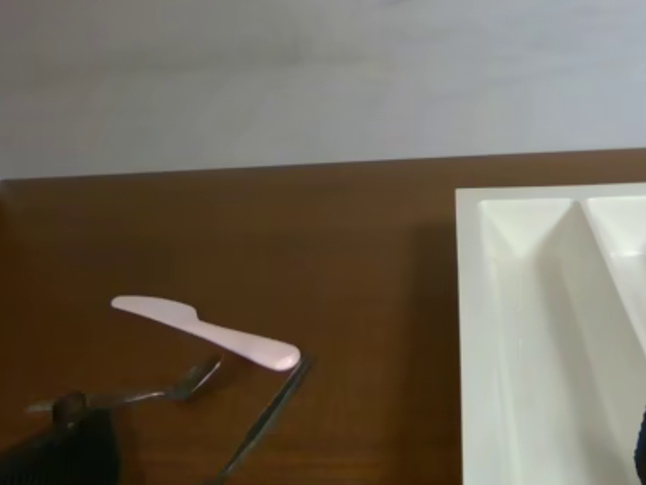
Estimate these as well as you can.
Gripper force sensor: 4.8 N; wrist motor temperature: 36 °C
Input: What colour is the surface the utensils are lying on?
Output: The surface is brown.
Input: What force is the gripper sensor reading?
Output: The gripper force sensor reads 4.8 N.
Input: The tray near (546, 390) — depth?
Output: 30.5 cm
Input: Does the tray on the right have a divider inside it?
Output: Yes, a divider separates the tray into compartments.
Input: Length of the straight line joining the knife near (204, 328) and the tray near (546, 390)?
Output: 23.5 cm
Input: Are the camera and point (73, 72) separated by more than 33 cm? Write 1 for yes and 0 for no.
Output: 1
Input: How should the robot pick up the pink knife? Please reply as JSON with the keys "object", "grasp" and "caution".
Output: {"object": "pink knife", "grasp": "close the gripper gently across the handle", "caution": "avoid dragging the metal utensils lying next to it"}
